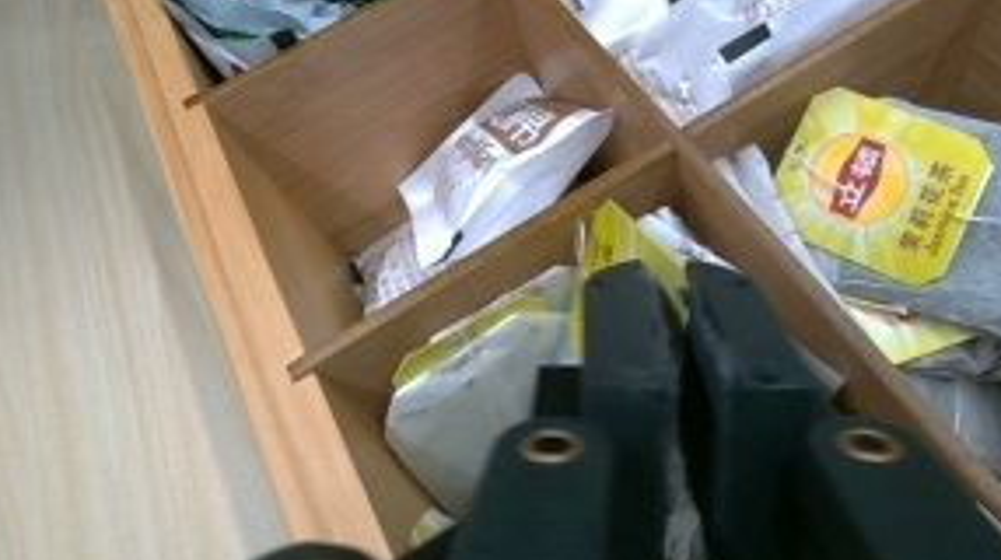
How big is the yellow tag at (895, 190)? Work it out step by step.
Actual span ≈ 3.1 cm
Edge pixels: (791, 145), (964, 221)
Apparent span = sqrt((964 - 791)^2 + (221 - 145)^2) = 189 px
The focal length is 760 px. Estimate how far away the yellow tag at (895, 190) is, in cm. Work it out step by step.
Depth = focal length * actual span / apparent span = 760 * 3.1 / 189 = 12.5 cm
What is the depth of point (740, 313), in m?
0.087
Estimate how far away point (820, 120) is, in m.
0.132
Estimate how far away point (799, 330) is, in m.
0.098
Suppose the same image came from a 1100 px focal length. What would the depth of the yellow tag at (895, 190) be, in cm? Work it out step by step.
Depth = focal length * actual span / apparent span = 1100 * 3.1 / 189 = 18.0 cm
